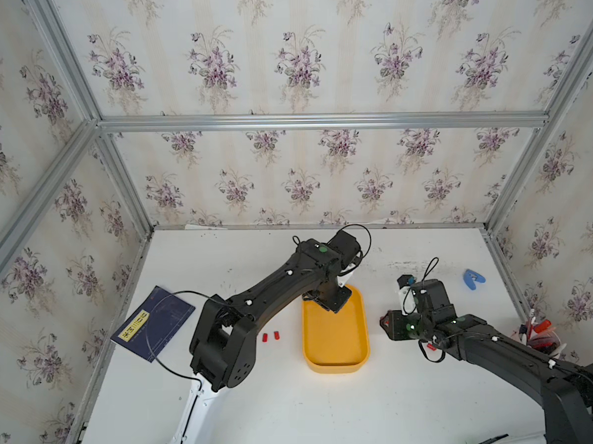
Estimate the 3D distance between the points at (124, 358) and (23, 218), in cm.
41.4
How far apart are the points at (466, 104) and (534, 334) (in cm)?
61.3
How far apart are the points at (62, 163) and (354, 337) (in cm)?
81.2
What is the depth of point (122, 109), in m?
0.946
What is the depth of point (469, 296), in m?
1.067
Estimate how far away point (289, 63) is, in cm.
88.7
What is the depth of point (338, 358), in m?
0.912
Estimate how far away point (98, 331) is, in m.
0.995
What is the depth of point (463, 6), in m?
0.798
